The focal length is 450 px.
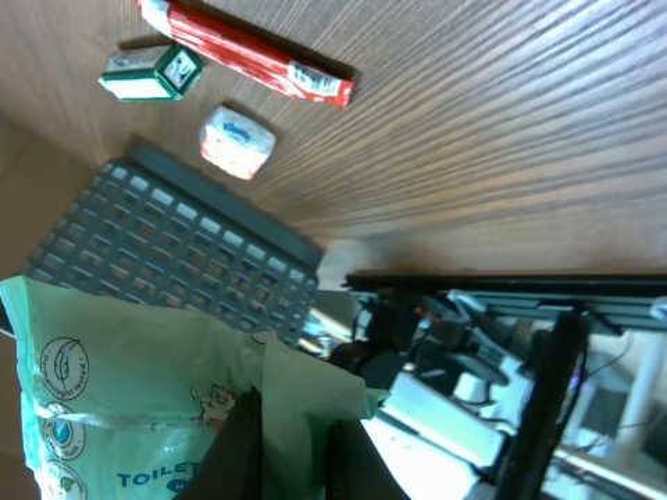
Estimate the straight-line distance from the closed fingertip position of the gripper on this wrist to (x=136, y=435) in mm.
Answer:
40

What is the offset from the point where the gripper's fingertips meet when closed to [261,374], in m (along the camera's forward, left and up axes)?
(0.004, 0.008, 0.007)

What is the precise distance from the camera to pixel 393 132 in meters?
0.301

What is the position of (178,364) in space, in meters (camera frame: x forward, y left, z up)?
(0.104, 0.037, -0.027)

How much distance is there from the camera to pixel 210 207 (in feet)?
1.945

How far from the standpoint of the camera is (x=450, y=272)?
1.654 ft

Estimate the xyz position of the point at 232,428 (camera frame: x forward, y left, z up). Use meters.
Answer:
(0.074, 0.017, -0.030)

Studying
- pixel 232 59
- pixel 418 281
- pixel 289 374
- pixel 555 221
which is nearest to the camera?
pixel 289 374

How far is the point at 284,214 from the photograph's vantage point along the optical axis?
0.579 metres

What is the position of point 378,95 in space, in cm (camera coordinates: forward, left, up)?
(27.2, -2.6, 9.3)

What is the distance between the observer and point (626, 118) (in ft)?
0.692

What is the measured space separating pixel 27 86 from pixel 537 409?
0.717m

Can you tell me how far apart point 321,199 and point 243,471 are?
42.1 centimetres

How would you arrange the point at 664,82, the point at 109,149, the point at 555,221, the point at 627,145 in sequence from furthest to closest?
the point at 109,149 > the point at 555,221 > the point at 627,145 > the point at 664,82

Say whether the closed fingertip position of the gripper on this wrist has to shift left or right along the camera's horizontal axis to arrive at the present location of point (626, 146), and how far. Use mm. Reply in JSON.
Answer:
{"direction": "right", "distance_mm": 147}

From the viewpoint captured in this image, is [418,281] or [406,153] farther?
[418,281]

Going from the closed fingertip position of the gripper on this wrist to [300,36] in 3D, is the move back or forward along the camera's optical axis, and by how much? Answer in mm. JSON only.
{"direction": "forward", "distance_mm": 159}

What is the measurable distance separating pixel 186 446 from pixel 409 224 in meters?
0.349

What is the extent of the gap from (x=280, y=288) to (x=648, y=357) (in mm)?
1544

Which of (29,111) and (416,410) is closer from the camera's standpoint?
(416,410)

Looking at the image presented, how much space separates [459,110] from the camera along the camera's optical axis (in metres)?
0.253

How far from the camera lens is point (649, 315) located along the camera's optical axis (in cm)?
33.7

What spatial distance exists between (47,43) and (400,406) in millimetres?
571

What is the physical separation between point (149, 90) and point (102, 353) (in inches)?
11.06

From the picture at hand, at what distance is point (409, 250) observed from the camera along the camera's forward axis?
497 mm

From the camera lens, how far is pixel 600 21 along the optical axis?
0.572ft
